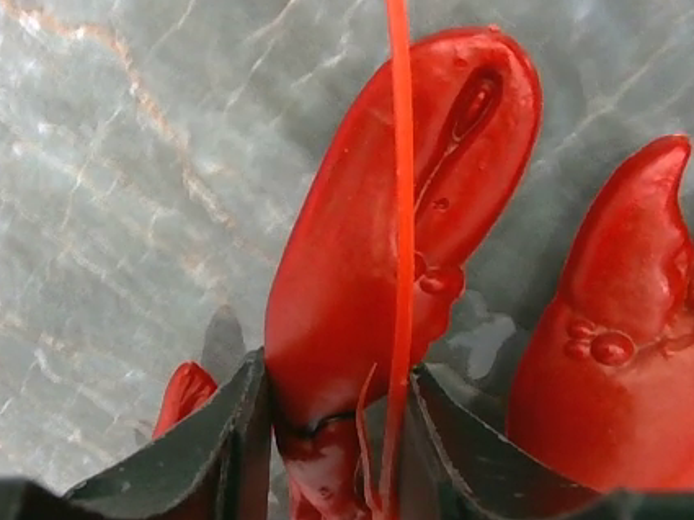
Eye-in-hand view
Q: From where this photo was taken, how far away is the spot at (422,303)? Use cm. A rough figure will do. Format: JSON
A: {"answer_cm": 12}
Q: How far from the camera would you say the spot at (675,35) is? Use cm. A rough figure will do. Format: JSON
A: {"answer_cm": 11}
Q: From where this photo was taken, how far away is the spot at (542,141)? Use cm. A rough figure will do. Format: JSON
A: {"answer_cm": 12}
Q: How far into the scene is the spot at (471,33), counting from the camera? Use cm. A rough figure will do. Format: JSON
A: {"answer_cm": 10}
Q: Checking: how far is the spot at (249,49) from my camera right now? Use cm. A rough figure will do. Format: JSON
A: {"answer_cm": 12}
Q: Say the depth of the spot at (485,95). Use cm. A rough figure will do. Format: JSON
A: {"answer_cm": 11}
